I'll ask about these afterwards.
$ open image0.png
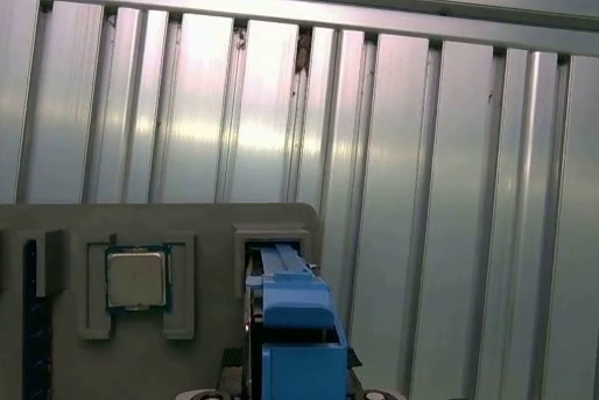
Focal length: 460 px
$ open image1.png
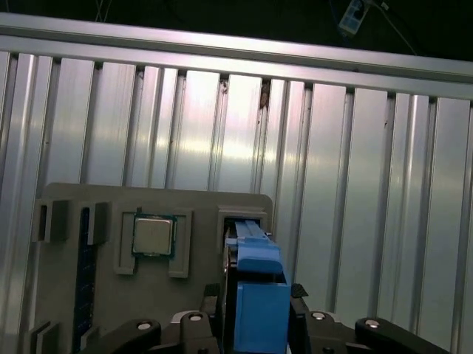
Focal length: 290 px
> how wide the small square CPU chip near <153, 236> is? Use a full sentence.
The true width of the small square CPU chip near <153, 236> is 0.033 m.
